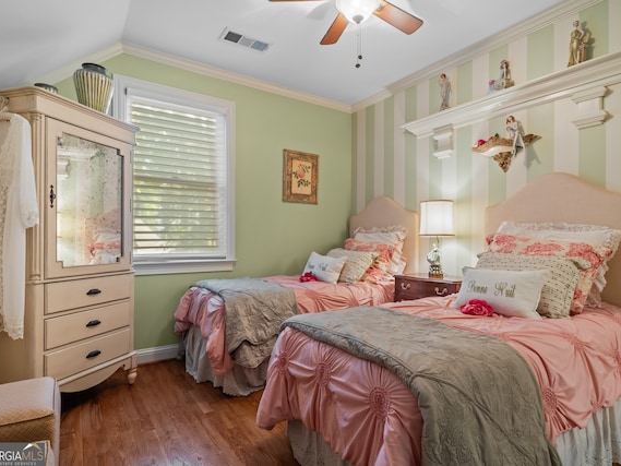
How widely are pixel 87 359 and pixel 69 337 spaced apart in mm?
219

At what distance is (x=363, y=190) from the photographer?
14.2 feet

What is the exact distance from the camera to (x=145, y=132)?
329 centimetres

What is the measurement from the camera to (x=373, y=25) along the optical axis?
2.75 m

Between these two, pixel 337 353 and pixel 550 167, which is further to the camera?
pixel 550 167

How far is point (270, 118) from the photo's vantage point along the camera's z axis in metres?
3.91

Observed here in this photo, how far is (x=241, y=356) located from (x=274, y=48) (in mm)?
2517

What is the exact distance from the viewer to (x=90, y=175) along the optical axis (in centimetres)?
246

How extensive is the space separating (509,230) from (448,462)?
77.9 inches

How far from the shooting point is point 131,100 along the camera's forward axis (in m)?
3.23

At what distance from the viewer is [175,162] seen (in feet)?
11.3

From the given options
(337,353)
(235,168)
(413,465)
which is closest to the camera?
(413,465)

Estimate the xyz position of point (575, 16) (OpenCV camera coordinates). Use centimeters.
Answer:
(182, -148, 241)

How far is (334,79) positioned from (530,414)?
11.1 feet

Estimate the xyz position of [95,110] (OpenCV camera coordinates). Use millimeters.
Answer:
(-1388, -791, 2395)

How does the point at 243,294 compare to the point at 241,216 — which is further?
the point at 241,216

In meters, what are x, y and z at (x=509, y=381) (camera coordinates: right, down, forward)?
(0.68, 0.50, 1.20)

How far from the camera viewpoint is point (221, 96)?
362 cm

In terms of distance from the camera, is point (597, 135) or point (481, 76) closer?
point (597, 135)

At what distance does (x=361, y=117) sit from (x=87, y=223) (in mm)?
3128

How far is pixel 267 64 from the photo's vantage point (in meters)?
3.44

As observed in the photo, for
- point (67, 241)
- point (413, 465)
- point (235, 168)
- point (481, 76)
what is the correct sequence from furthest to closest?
point (235, 168) → point (481, 76) → point (67, 241) → point (413, 465)

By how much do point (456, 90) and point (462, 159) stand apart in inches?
25.3
